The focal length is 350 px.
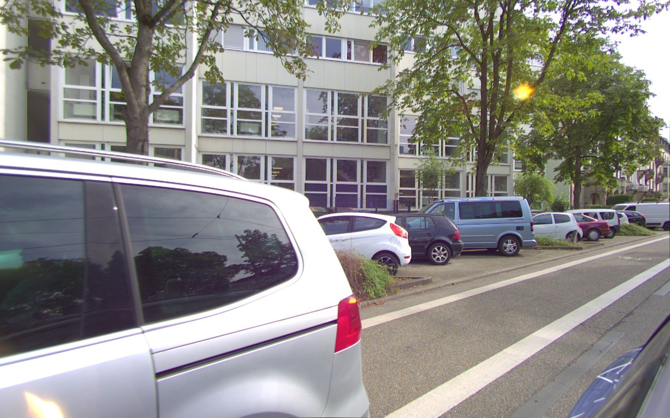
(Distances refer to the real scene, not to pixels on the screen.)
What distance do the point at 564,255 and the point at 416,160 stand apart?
1434 cm

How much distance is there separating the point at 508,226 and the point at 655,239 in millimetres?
12698

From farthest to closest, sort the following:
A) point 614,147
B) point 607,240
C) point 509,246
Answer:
point 614,147 → point 607,240 → point 509,246

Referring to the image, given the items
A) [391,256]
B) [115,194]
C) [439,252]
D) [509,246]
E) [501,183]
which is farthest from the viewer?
[501,183]

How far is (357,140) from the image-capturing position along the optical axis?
787 inches

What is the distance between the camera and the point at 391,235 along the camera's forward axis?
7652 mm

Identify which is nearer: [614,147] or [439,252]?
[439,252]

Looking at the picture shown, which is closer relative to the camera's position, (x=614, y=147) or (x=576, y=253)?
(x=576, y=253)

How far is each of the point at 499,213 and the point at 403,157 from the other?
13548 mm

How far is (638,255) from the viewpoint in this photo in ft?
38.2

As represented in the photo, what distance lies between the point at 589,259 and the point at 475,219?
132 inches

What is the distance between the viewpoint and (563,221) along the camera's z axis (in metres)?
15.9

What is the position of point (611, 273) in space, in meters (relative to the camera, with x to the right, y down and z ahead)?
(6.61, 1.56, 8.15)

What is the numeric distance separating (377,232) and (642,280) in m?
5.60

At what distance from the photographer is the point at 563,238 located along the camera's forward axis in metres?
13.9

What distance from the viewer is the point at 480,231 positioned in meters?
11.6

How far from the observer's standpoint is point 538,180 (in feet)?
97.7

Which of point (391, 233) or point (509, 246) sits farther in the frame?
point (509, 246)

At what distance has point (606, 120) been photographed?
73.7 ft

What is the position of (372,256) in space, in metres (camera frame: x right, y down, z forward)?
(0.94, 1.11, 7.73)

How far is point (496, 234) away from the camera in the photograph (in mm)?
11548

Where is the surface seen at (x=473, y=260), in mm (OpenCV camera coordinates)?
(4244, 1576, 10323)

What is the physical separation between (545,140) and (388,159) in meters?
9.82
